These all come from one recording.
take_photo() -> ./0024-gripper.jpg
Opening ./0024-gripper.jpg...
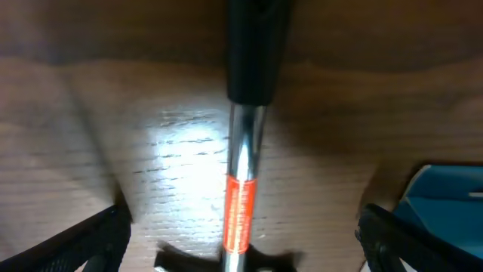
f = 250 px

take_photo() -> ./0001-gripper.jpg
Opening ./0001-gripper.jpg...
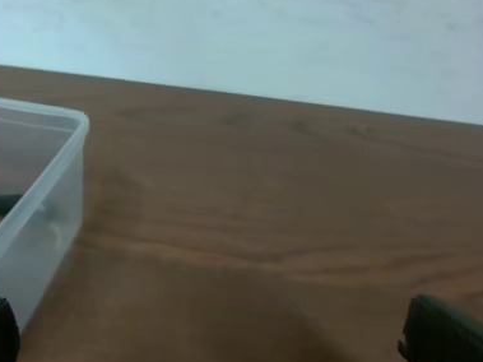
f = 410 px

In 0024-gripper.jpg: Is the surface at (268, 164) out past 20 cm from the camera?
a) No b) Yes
a)
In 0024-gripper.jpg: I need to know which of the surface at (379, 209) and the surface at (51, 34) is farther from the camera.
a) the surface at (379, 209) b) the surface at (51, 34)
a)
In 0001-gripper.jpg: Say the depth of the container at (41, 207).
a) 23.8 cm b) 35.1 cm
a)
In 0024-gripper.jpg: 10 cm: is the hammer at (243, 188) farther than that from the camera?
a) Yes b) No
b)
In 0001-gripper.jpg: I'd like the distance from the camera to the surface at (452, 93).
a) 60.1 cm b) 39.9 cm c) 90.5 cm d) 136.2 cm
a)
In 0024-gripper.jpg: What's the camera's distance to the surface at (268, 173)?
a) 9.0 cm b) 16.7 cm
a)
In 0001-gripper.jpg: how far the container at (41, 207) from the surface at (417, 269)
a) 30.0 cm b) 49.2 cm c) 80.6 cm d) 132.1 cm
a)
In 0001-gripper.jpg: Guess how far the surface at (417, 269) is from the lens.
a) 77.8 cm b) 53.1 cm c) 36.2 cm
c)
